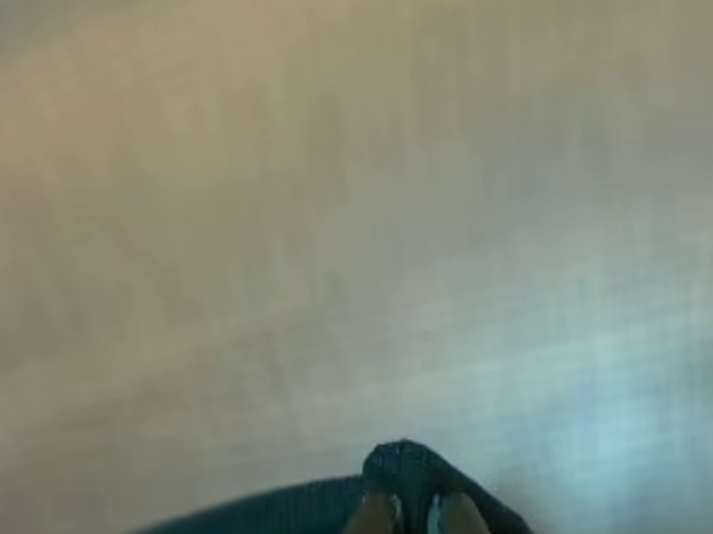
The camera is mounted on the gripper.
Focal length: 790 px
<question>Which is closer to where the photo was taken from, point column 574, row 436 or point column 37, row 339?</question>
<answer>point column 574, row 436</answer>
<question>camera to point column 397, row 312 distance pls
No need to be exact.</question>
<answer>18 cm</answer>
<question>How far off is point column 109, row 184 from whoever took this picture? No need to be exact.</question>
<answer>22 cm</answer>
<question>For this image, is point column 90, row 387 less than 10 cm away from the camera? Yes or no?</question>
<answer>no</answer>
<question>From this vantage point, how far off is point column 245, row 276? No need to be exact.</question>
<answer>20 cm</answer>
<question>What depth would a depth sensor at the camera report for point column 317, row 440? No need to be exact.</question>
<answer>18 cm</answer>
<question>Estimate the true distance between point column 397, row 312 and point column 90, row 387. No need to be exact.</question>
<answer>8 cm</answer>
